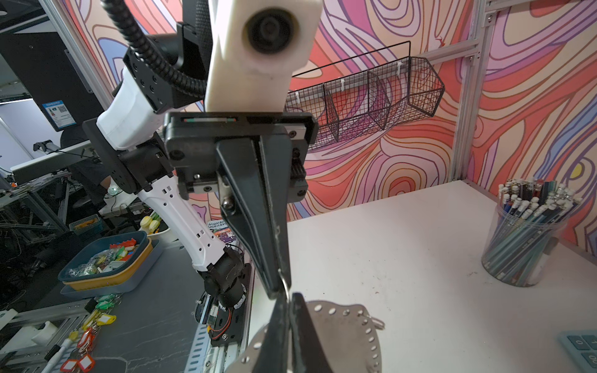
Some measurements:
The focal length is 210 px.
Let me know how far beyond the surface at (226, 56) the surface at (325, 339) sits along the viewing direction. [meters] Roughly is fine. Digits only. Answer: 0.11
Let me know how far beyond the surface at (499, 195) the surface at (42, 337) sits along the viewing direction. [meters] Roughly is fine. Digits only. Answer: 0.19
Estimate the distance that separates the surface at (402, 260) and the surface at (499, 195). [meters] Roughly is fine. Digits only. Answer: 0.23
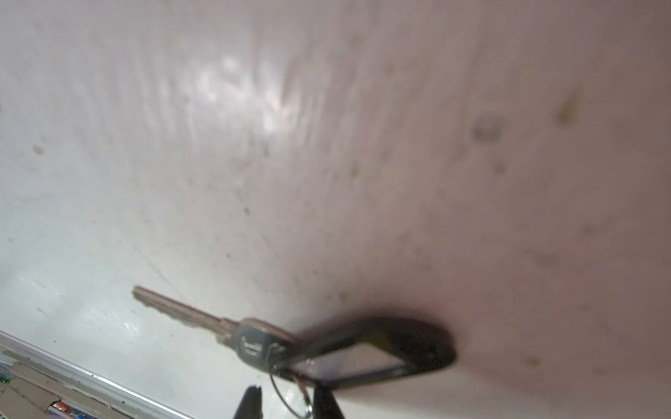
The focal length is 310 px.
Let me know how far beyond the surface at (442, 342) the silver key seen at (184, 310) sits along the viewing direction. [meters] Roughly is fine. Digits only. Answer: 0.02
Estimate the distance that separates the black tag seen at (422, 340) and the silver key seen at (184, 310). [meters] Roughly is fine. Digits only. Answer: 0.06
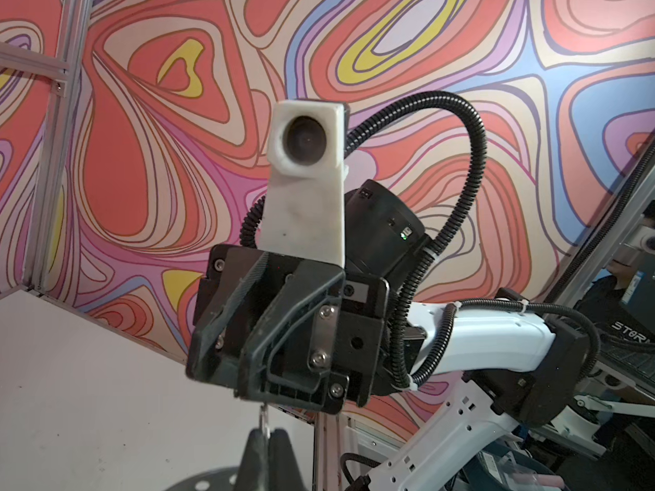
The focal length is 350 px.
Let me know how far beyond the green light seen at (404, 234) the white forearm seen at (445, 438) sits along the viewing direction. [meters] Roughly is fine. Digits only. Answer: 0.20
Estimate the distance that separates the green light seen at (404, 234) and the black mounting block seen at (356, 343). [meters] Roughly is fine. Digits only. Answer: 0.10
